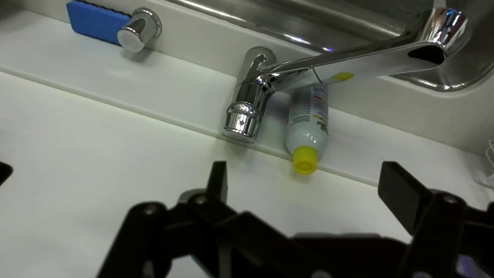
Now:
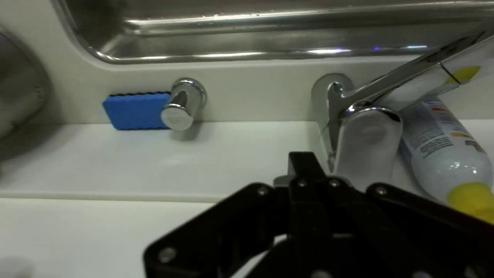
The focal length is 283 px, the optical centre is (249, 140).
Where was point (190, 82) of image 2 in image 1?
[150, 14]
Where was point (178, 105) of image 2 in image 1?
[134, 30]
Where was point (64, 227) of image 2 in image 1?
[15, 97]
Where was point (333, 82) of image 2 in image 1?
[261, 54]
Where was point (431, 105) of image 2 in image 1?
[315, 93]
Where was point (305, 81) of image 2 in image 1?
[242, 45]
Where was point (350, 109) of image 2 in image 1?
[258, 78]
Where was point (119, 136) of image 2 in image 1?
[75, 38]
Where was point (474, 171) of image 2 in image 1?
[315, 141]
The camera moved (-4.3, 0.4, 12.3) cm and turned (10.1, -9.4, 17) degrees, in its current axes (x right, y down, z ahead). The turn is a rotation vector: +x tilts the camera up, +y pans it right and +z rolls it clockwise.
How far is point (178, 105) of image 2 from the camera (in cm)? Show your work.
In image 1: (134, 30)
Lens distortion: small
Without the rotation = (134, 30) rotated by (-10.1, 9.4, -17) degrees = (171, 116)
Shift in y = 116 - 105 = 11 px
Pixels from centre = 116 - 140 = -24 px
Depth = (focal length * move down - pixels from centre * move ahead) / shift = (283 * 0.4 - (-24) * 12.3) / 11 = (113.2 - (-295.2)) / 11 = 408.4 / 11 = 37.1 cm
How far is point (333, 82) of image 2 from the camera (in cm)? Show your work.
In image 1: (261, 54)
Lens distortion: small
Without the rotation = (261, 54) rotated by (-10.1, 9.4, -17) degrees = (288, 98)
Shift in x = 288 - 333 = -45 px
Pixels from centre = 288 - 249 = 39 px
Depth = (focal length * move right - pixels from centre * move ahead) / shift = (283 * (-4.3) - 39 * 12.3) / (-45) = (-1216.9 - 479.7) / (-45) = -1696.6 / (-45) = 37.7 cm
